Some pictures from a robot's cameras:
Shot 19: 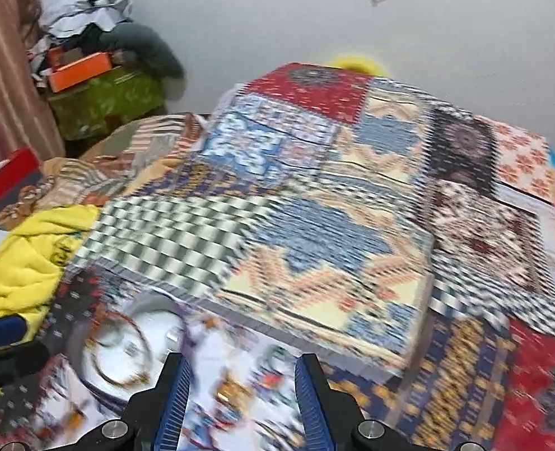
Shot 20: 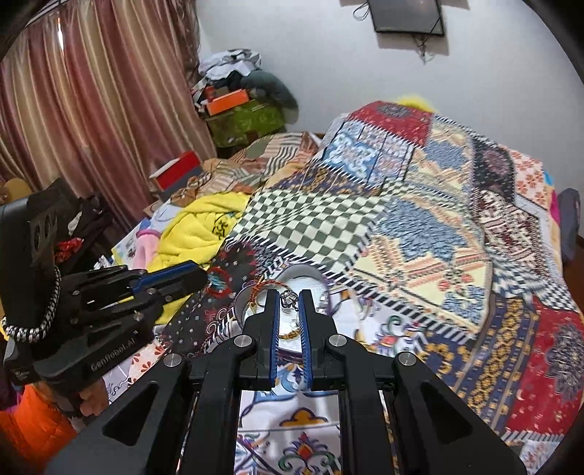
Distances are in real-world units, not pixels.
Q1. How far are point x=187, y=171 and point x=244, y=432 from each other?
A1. Around 1215 millimetres.

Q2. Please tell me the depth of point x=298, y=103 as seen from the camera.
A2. Estimated at 1489 millimetres.

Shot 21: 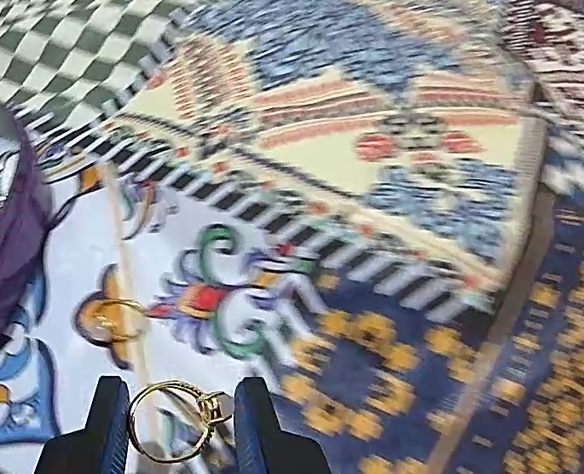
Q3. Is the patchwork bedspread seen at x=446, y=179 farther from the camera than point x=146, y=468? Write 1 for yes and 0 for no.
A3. 1

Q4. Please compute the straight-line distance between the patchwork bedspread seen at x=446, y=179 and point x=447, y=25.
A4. Straight line: 176 millimetres.

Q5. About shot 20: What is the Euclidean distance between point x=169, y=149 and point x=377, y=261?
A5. That's roughly 1815 millimetres.

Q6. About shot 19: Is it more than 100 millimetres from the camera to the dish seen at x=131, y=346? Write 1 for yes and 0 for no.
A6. 1

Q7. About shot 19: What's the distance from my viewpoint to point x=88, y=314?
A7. Its depth is about 302 millimetres.

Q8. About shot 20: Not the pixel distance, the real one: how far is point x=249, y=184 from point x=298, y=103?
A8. 1089 millimetres

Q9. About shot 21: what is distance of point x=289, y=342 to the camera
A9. The depth is 172 millimetres.

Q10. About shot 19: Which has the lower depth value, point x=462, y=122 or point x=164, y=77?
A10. Point x=462, y=122 is closer to the camera.

